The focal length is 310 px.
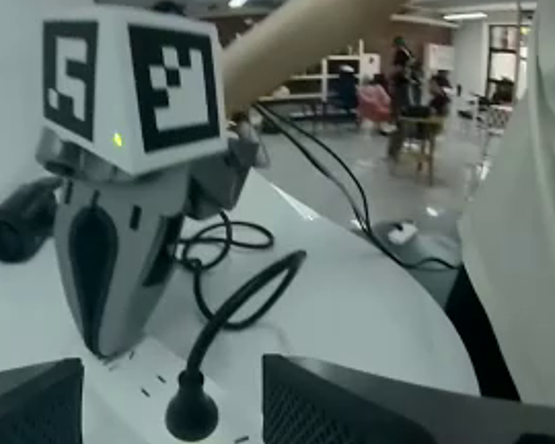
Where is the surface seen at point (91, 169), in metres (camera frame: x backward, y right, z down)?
(-0.129, -0.089, -0.026)

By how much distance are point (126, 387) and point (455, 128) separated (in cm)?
575.1

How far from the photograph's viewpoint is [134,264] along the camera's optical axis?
142 millimetres

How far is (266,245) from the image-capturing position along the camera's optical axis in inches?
13.97

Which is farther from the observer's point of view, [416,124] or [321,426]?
[416,124]

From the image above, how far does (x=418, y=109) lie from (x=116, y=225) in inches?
155.78

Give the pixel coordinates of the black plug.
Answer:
[190, 412]

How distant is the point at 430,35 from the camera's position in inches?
183.91

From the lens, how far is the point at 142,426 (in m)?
0.145

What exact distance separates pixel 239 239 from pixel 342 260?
4.66 inches

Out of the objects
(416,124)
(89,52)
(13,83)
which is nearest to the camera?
(89,52)

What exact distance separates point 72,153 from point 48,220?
0.939 feet

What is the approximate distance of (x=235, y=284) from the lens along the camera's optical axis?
0.294 metres

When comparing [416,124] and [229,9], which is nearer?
[416,124]

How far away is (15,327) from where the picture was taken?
0.201 m

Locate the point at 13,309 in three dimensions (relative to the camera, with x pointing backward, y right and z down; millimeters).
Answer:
(-218, -243, 90)

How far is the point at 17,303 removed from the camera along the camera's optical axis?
22.6 centimetres

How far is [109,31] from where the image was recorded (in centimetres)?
8.4
